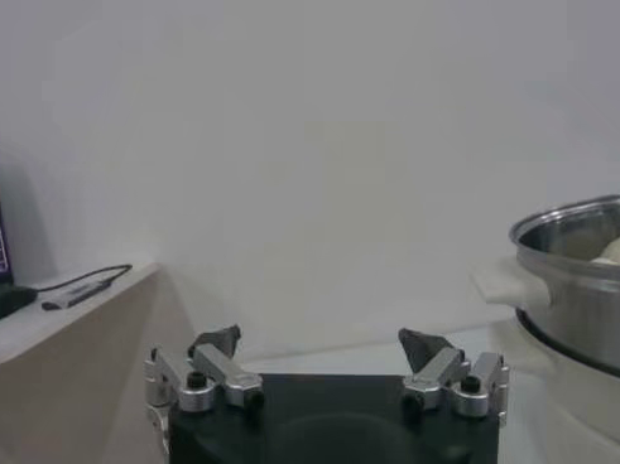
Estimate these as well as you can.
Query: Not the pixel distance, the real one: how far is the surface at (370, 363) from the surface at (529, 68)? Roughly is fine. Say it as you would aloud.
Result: fifty centimetres
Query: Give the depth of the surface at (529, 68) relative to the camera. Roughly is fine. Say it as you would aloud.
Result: sixty-one centimetres
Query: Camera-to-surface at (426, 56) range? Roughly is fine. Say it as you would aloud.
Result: sixty-two centimetres
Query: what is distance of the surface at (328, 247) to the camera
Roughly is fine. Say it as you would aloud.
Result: sixty-eight centimetres
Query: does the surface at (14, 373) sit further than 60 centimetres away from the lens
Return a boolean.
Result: true
